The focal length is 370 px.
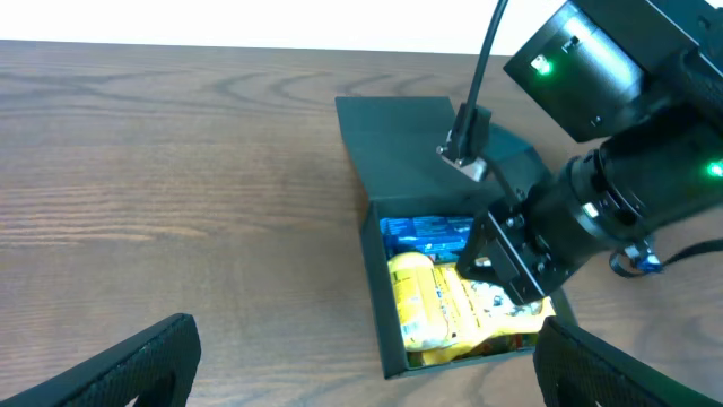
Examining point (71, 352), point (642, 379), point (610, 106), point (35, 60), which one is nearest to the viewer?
point (642, 379)

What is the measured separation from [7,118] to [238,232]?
13.74 inches

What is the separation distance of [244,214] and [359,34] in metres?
0.387

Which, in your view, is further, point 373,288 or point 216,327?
point 373,288

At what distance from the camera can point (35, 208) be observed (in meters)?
0.425

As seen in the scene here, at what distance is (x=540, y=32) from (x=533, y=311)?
1.057 ft

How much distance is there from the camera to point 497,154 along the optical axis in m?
0.255

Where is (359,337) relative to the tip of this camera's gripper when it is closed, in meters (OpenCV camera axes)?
(-0.004, 0.116, 0.318)

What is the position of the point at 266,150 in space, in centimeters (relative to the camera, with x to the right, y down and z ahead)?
(-13.9, -7.5, 51.8)

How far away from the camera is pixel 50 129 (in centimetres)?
48.0

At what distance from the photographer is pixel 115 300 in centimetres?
39.1

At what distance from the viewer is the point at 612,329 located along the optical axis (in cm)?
46.8

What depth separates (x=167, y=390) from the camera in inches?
3.26

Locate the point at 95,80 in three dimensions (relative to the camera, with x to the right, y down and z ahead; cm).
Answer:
(-39.4, -18.1, 53.2)

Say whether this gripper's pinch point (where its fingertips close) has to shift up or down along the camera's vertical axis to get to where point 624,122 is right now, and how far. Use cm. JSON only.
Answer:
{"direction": "up", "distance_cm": 7.1}

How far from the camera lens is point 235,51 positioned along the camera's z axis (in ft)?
1.997

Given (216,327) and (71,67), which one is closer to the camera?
(216,327)

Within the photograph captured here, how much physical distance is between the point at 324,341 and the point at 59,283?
0.959 ft

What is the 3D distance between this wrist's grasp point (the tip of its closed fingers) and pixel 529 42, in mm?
152

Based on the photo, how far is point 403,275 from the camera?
385mm

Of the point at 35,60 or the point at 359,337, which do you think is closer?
the point at 359,337

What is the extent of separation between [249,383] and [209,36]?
52.9cm

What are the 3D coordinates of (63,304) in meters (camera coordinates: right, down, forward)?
(-0.315, 0.105, 0.380)

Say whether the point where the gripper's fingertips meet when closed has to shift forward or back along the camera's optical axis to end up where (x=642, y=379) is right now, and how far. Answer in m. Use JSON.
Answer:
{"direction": "back", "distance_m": 0.033}

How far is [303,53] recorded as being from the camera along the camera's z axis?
0.632 m

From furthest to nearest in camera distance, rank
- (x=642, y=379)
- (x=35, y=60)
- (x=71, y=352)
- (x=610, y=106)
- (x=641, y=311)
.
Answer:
1. (x=35, y=60)
2. (x=641, y=311)
3. (x=71, y=352)
4. (x=610, y=106)
5. (x=642, y=379)

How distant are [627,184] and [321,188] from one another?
37.3 centimetres
